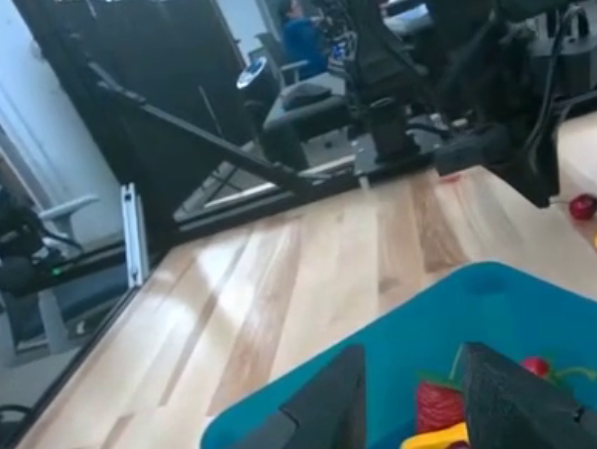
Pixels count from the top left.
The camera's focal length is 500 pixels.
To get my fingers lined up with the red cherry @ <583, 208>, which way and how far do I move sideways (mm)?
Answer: right: 174 mm
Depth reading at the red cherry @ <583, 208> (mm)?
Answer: 427 mm
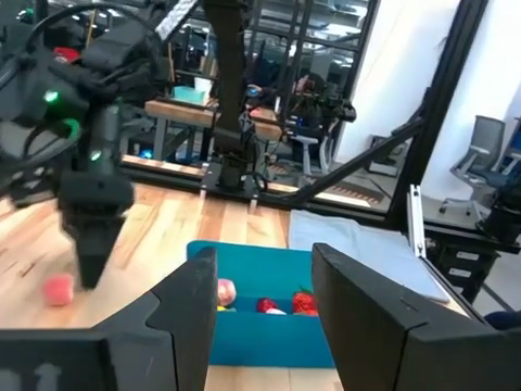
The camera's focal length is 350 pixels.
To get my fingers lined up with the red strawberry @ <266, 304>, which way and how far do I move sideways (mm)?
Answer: right: 29 mm
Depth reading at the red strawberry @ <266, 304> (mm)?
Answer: 391 mm
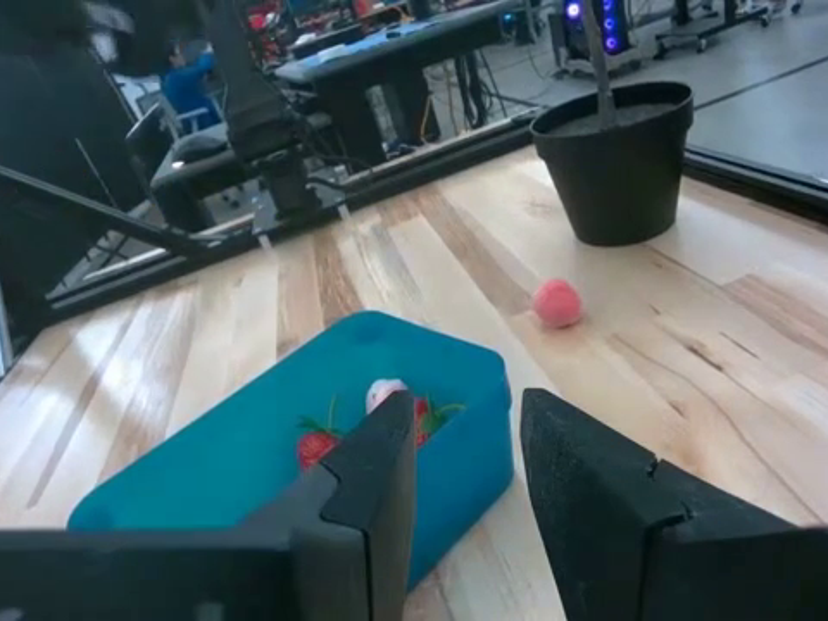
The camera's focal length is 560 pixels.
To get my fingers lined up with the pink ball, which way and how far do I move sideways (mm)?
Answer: right: 84 mm
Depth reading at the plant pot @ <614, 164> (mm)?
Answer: 402 mm
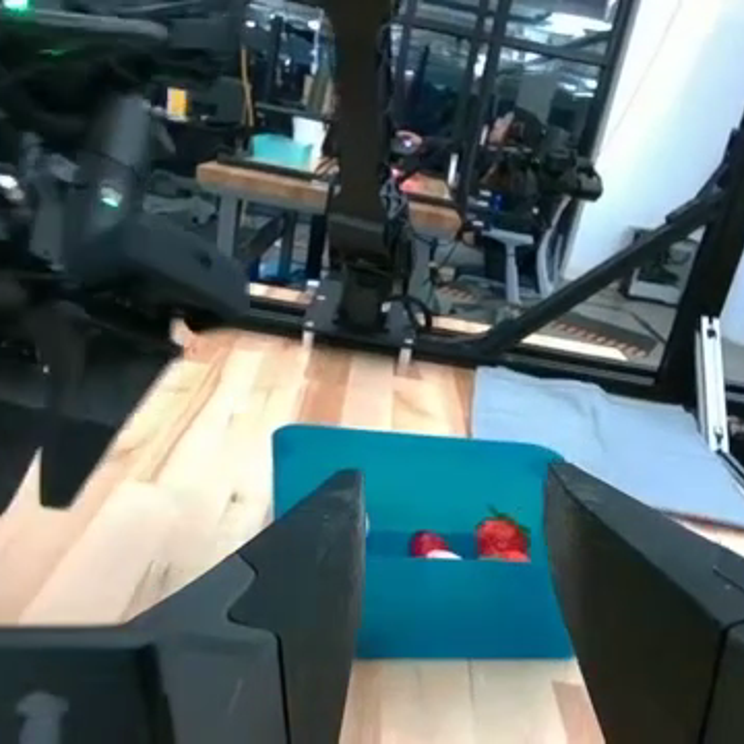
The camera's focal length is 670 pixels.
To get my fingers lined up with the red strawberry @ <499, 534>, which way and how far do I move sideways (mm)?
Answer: right: 56 mm
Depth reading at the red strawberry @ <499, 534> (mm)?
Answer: 407 mm
